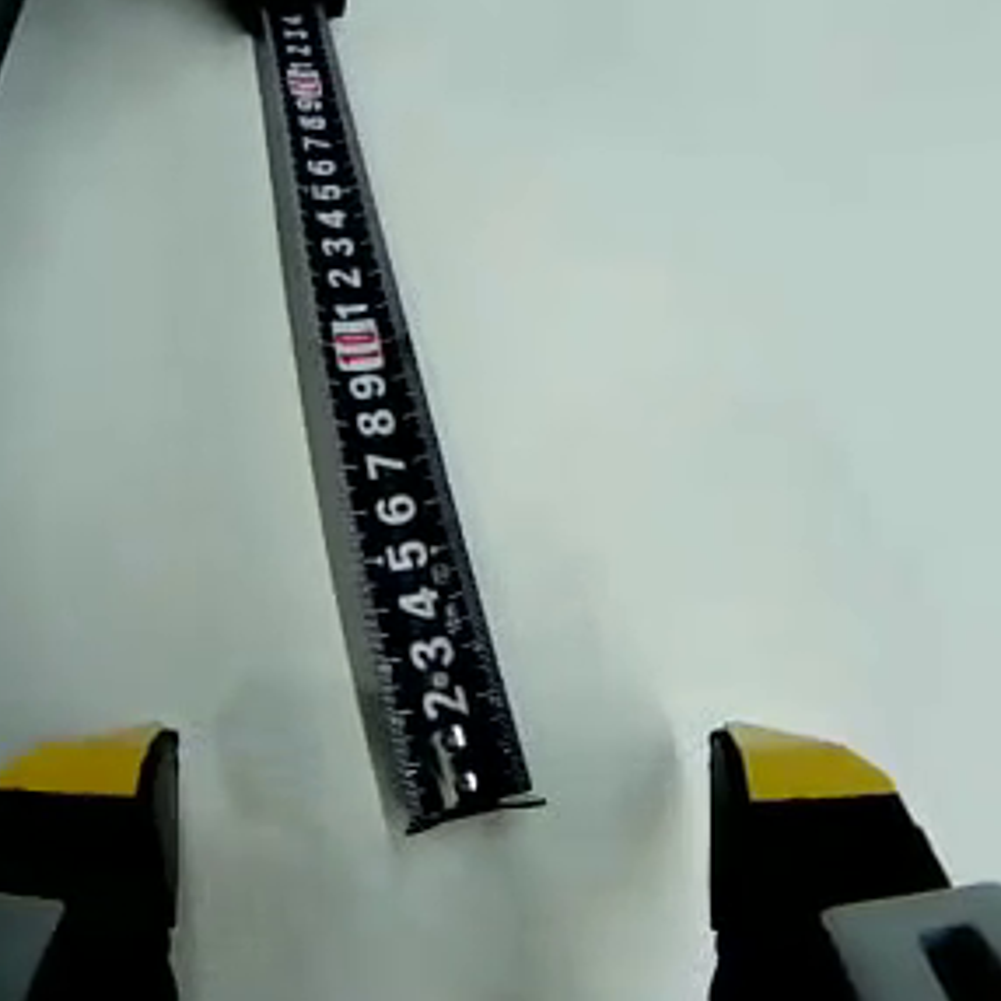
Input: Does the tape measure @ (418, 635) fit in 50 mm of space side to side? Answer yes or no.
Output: Yes
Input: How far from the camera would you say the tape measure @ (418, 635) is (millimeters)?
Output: Roughly 140 mm
